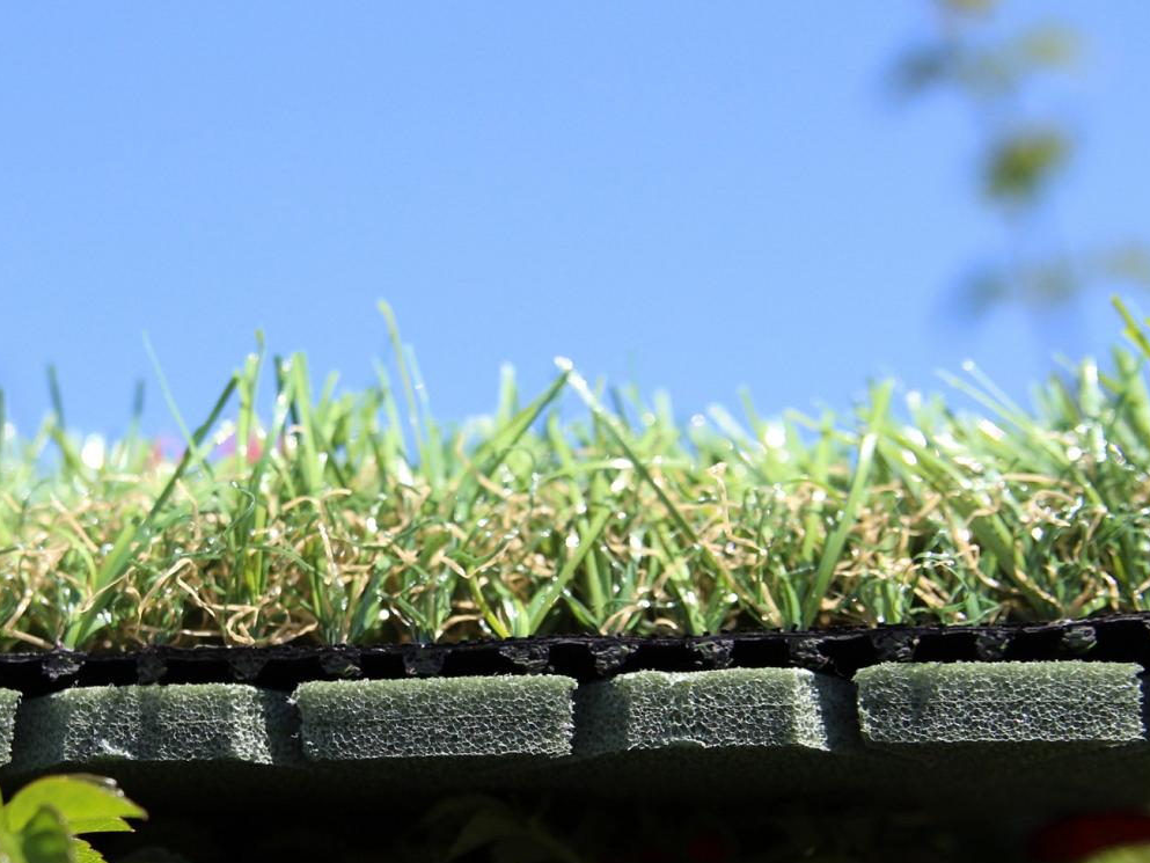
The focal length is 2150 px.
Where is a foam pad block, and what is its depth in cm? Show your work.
Position in the image: (1001, 703)
Endpoints: (859, 703), (1138, 703)
Size in the image = 1138 - 859 = 279 px
Real size ≈ 4.1 cm
Distance from the camera = focal length * real size / size in the image = 2150 * 4.1 / 279 = 31.6 cm
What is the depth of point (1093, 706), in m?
0.313
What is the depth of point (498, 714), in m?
0.321
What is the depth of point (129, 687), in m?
0.330
